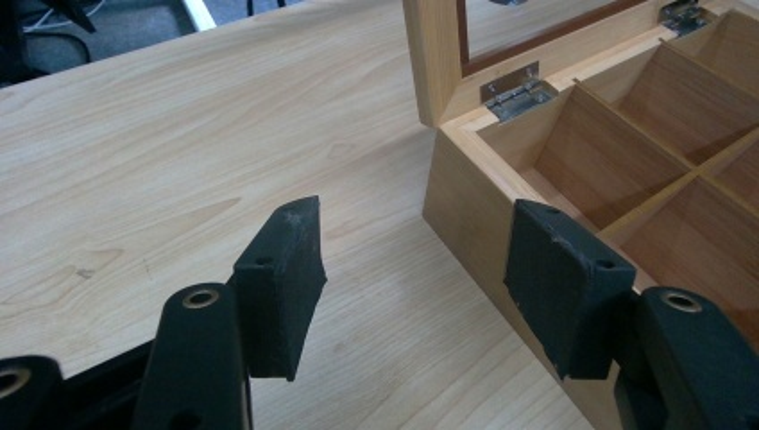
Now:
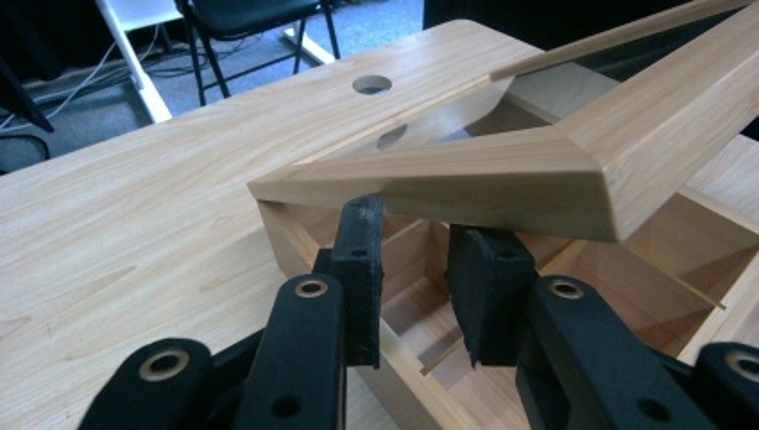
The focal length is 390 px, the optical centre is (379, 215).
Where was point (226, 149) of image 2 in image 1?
[333, 59]
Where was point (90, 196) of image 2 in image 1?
[174, 103]
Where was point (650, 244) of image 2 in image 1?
out of view
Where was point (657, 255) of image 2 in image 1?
out of view
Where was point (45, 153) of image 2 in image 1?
[86, 55]
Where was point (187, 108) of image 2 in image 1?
[233, 17]
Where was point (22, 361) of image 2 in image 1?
[121, 303]
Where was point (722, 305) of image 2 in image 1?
out of view
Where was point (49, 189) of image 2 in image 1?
[124, 90]
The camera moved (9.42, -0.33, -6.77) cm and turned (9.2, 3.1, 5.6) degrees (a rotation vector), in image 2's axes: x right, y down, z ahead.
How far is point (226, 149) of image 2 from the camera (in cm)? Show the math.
In image 1: (333, 59)
Lens distortion: small
Corrected for the turn = (333, 59) rotated by (-9.2, -3.1, -5.6) degrees = (303, 133)
Shift in x = 303 - 226 = 77 px
Pixels from centre = 303 - 379 = -76 px
Depth = (focal length * move right - pixels from centre * move ahead) / shift = (390 * 9.42 - (-76) * (-6.77)) / 77 = (3673.8 - 514.52) / 77 = 3159.28 / 77 = 41.0 cm
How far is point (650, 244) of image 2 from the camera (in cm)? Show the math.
In image 1: out of view, so can't triangulate
Estimated depth ~ 27.9 cm
